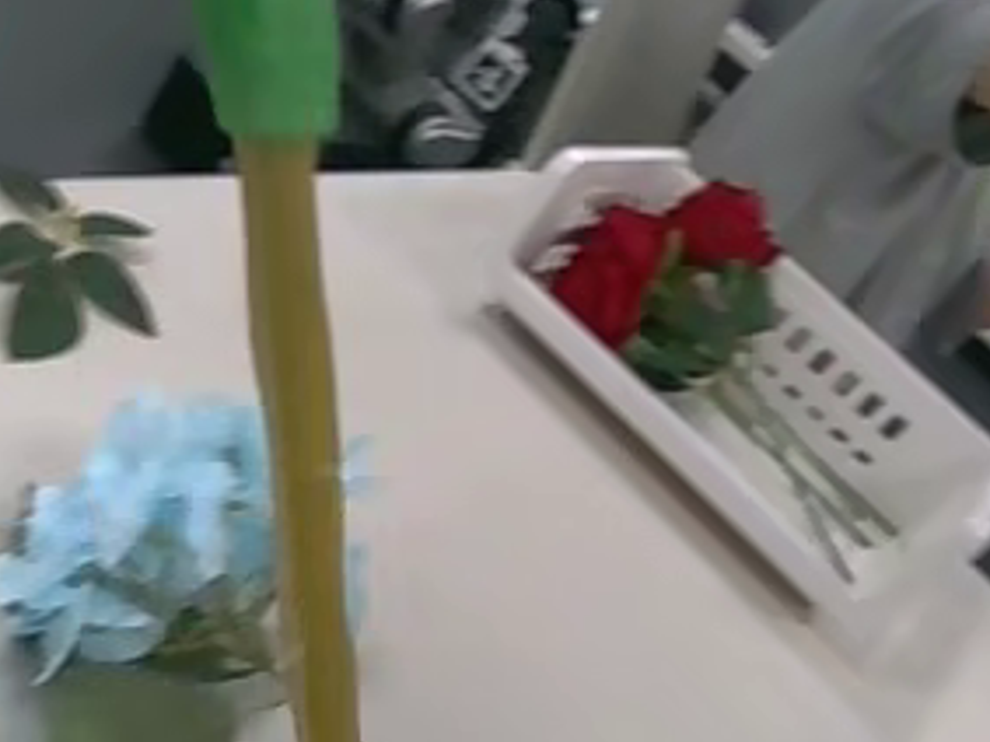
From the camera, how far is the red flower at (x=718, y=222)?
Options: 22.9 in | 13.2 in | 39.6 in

39.6 in

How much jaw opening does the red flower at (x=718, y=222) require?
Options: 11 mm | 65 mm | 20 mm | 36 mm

65 mm

